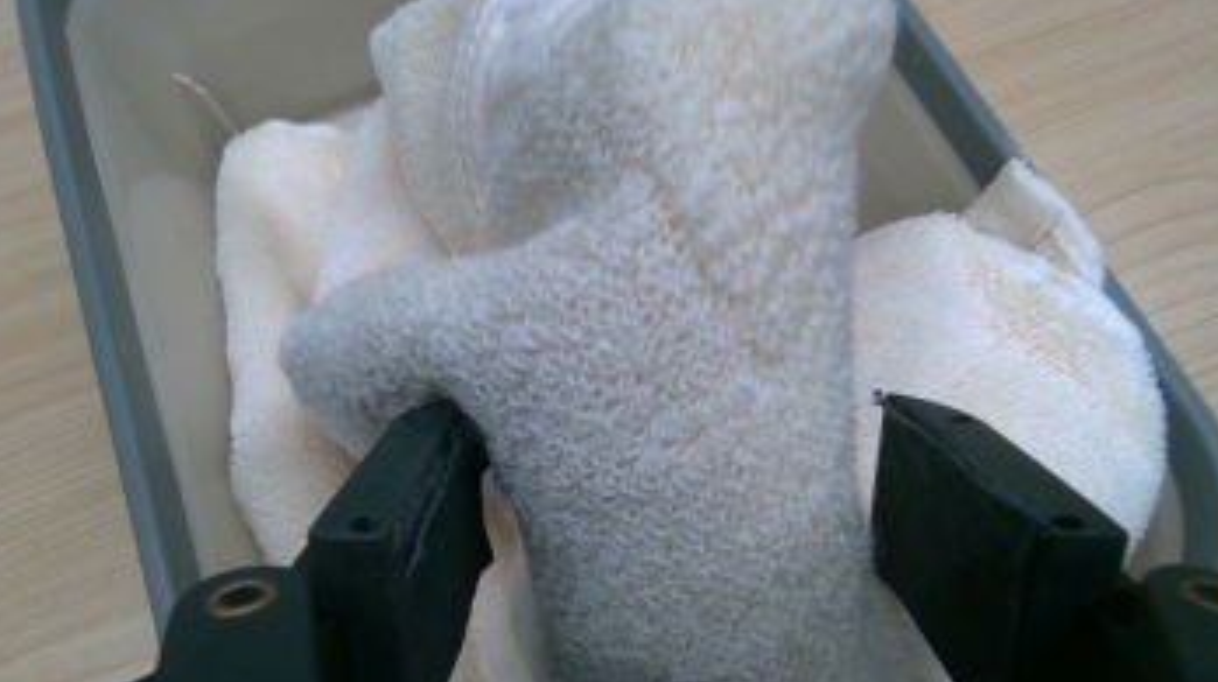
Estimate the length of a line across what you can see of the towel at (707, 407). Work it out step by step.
True span ≈ 19.1 cm
Endpoints: (236, 407), (1160, 407)
Span in pixels = 1160 - 236 = 924 px
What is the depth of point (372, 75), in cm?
26.2
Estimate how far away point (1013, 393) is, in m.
0.139
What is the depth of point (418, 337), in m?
0.089
